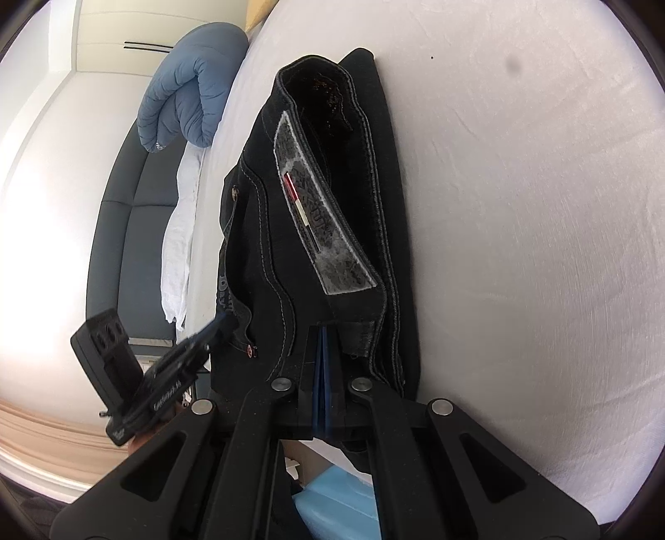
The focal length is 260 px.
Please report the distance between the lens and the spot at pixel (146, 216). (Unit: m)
approximately 1.33 m
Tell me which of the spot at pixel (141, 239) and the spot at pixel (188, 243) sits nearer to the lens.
the spot at pixel (188, 243)
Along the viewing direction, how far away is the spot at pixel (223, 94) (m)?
approximately 0.75 m
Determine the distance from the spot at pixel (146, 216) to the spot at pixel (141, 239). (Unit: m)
approximately 0.17 m
